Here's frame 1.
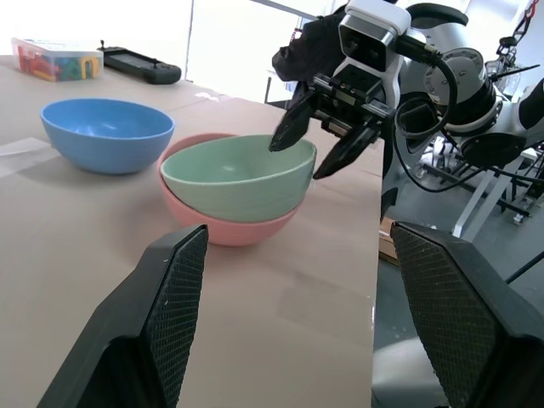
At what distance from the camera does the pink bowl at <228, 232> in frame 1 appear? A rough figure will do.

0.28 m

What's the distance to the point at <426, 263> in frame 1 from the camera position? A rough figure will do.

0.08 m

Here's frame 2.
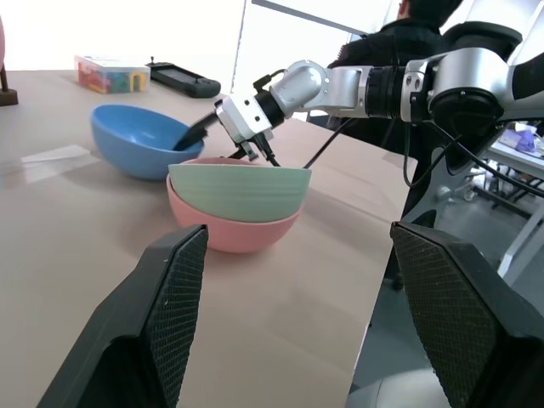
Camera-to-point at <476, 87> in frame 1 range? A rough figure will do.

0.35 m

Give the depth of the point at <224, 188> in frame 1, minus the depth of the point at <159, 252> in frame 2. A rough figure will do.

0.17 m

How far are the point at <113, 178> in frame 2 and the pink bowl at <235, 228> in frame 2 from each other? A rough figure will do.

0.21 m

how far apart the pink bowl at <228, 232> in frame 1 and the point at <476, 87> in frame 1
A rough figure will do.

0.30 m

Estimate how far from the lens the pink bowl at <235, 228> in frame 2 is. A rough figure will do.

0.28 m

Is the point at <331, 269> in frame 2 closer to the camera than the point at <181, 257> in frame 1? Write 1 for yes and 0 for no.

0

